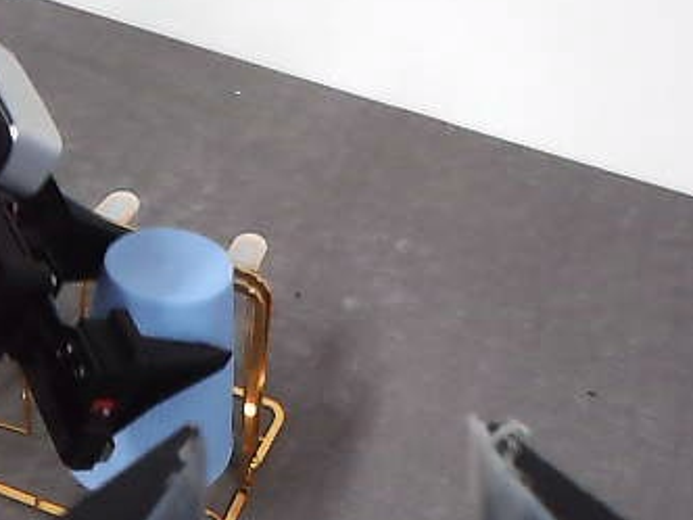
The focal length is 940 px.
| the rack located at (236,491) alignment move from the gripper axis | left by 7 cm, down by 26 cm |
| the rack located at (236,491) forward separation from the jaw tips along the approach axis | 36 cm |
